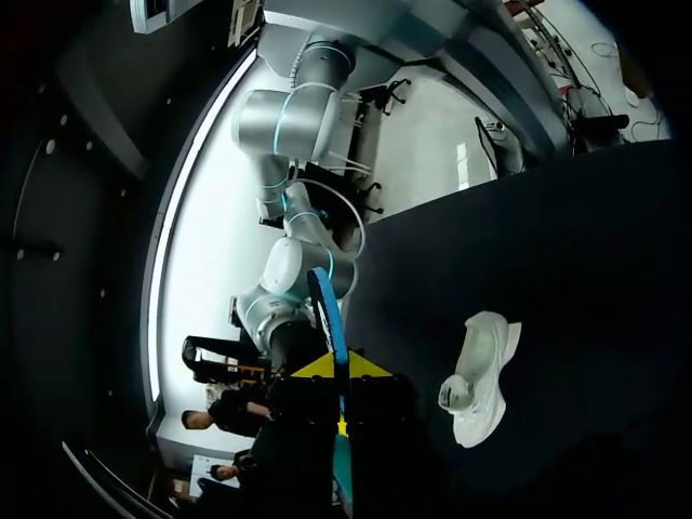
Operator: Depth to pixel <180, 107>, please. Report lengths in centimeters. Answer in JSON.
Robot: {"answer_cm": 208.0}
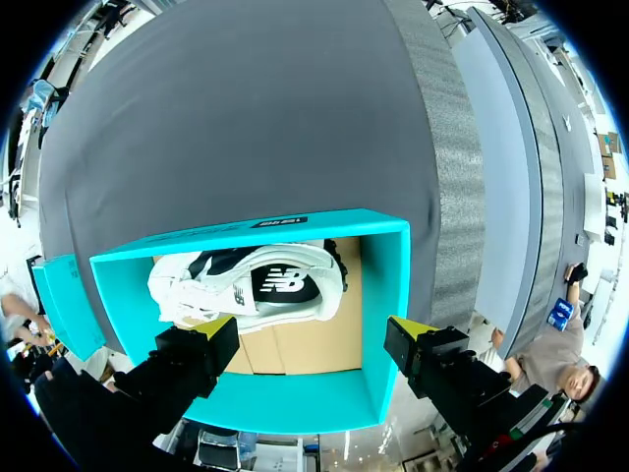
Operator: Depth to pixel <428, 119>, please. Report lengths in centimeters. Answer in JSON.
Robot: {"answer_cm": 25.4}
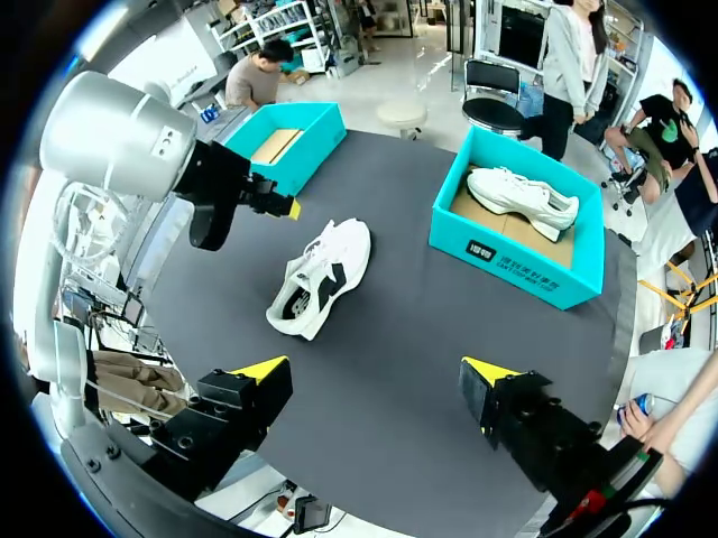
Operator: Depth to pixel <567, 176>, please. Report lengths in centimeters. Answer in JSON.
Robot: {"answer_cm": 40.4}
